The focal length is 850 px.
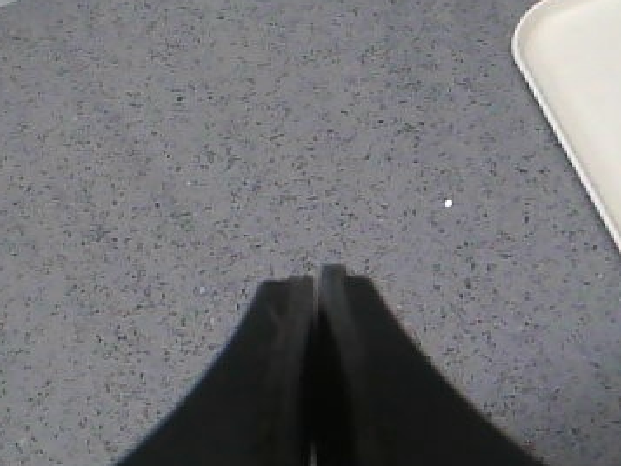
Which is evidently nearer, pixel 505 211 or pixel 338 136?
pixel 505 211

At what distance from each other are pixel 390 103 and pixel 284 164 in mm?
71

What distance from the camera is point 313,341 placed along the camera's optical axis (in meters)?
0.111

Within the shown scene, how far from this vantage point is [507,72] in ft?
1.559

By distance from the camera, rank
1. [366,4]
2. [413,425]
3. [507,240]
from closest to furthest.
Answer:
[413,425], [507,240], [366,4]

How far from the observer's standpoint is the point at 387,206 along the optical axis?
1.517 ft

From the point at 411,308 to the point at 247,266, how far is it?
9.5 cm

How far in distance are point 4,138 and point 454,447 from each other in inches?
21.68

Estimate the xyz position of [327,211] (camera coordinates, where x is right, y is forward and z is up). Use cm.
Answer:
(1.0, 47.3, 1.2)

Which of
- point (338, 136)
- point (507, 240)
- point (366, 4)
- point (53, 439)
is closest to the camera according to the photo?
point (507, 240)

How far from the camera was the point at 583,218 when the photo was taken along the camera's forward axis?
42.4 centimetres

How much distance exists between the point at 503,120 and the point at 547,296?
4.09 inches

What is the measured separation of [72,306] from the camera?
49.7 cm

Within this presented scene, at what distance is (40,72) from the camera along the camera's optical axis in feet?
1.951

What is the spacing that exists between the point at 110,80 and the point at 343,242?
21.7cm

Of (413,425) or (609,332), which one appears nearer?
(413,425)

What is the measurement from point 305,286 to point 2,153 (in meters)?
0.499

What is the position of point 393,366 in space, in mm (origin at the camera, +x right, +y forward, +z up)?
(9, 94, -14)

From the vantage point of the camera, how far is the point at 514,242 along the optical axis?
1.414 feet

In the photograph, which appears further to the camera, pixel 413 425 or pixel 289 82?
pixel 289 82

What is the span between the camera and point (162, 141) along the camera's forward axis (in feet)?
1.747

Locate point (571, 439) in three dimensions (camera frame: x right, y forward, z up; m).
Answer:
(0.113, 0.383, -0.088)

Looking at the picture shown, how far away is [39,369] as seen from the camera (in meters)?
0.484
